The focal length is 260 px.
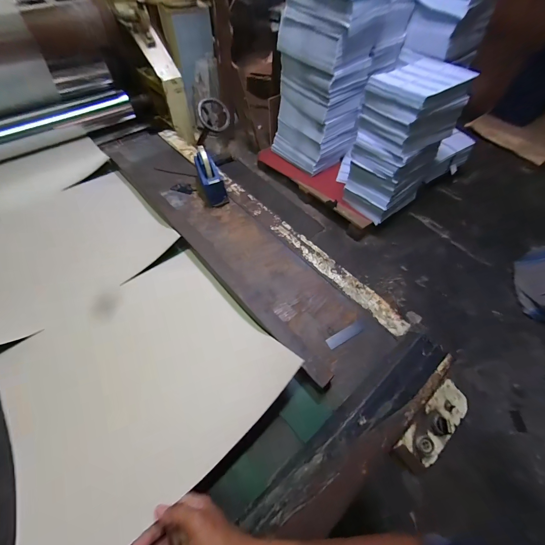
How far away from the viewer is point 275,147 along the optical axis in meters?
2.204

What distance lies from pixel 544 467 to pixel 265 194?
2241 mm

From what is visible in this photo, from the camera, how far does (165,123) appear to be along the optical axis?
43.48 inches

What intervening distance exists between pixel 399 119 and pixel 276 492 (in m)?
1.557

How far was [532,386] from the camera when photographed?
128.7cm

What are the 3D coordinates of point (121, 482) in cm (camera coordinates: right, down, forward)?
(-31.4, 43.9, 54.7)

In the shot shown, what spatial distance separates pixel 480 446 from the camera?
1.309 metres

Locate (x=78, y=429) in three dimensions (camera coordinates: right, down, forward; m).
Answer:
(-0.403, 0.326, 0.546)

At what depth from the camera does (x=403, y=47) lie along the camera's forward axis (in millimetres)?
1770

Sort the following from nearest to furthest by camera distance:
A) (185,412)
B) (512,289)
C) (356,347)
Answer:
(356,347)
(185,412)
(512,289)

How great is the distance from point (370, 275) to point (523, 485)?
1.232 meters

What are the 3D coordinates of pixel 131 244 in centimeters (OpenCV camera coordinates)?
(-38.3, -7.7, 71.2)

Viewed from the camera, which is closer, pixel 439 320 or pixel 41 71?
pixel 41 71

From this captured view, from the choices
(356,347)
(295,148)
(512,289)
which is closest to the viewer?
(356,347)

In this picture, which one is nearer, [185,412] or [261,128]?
[185,412]

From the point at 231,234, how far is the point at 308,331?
0.344 m

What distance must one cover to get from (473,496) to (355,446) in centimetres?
160.6

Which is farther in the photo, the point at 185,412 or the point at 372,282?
the point at 372,282

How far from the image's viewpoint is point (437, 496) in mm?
1519

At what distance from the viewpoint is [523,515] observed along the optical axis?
1.235 metres

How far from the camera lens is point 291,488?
0.403 m

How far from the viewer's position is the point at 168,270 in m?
0.772

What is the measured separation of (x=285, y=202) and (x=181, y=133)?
121.4 cm
